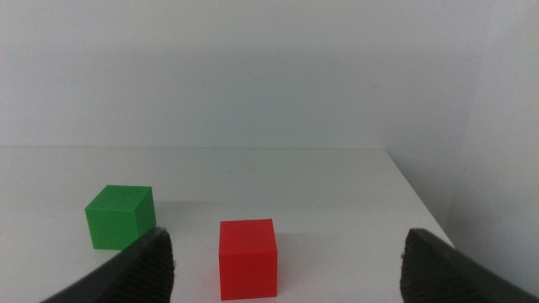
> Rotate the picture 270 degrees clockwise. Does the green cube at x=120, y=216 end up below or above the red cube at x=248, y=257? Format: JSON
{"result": "below"}
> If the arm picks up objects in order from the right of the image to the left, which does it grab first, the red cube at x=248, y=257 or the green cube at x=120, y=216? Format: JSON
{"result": "the red cube"}
